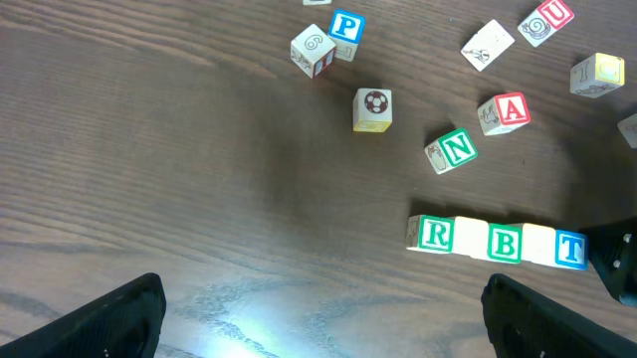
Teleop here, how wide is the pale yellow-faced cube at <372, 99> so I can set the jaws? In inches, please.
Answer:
1.3 inches
